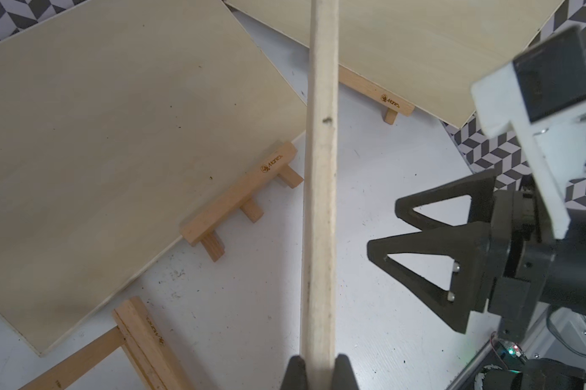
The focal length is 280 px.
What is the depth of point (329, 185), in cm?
9.2
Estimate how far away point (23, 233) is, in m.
0.339
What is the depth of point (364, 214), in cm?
51.7
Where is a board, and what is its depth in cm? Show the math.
Location: (47, 157)
Opposite edges: (1, 42), (169, 246)
Size in pixels = √((169 − 1)² + (246 − 42)²) = 264 px
Actual size ≈ 33.6 cm
Distance = focal length × actual size / size in pixels = 280 × 33.6 / 264 = 35.6 cm
